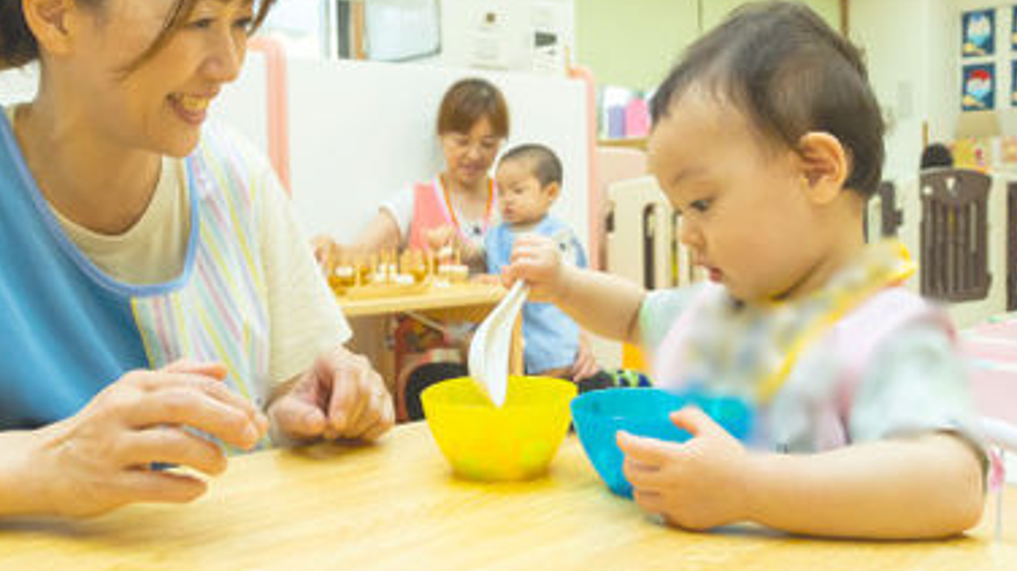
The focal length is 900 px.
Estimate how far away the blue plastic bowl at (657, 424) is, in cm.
66.7
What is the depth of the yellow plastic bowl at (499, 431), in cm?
70.6
